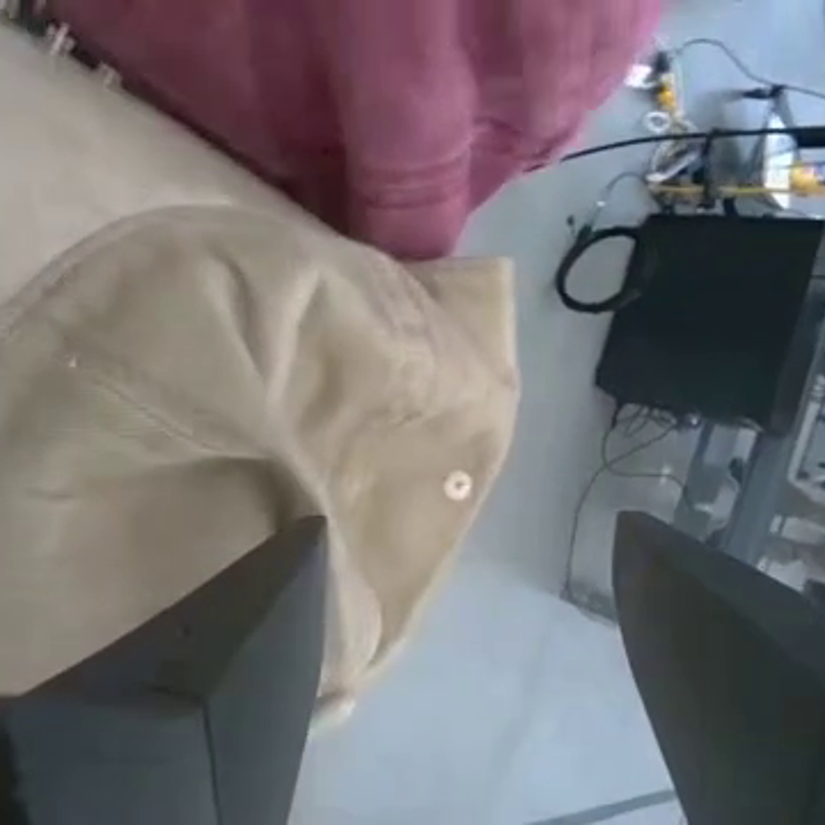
<question>By how much, and which way, is the tan hat located at (138, 436) off to the side of the gripper?</question>
<answer>0.057m to the left</answer>
<question>In the gripper frame, how far must I translate up or down so I'm aligned with the tan hat located at (138, 436)?</question>
<answer>0.007m up</answer>
<question>If we only count the gripper's forward direction, how far is the tan hat located at (138, 436) from the fingertips?</question>
<answer>0.024m</answer>
